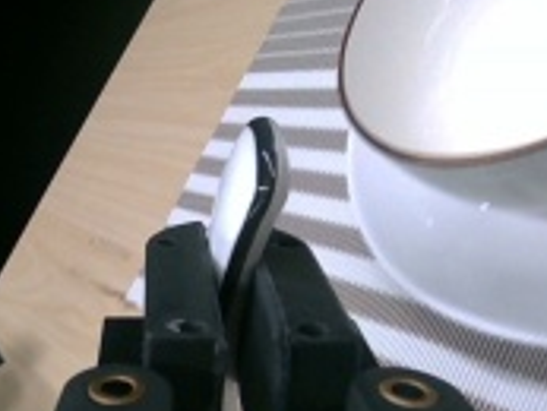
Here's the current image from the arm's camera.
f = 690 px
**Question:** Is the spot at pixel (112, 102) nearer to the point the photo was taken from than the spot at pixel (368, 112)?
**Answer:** nope

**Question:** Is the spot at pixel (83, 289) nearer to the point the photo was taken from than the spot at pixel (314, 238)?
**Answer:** nope

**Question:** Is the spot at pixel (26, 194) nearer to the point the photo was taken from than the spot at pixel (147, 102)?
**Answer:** nope

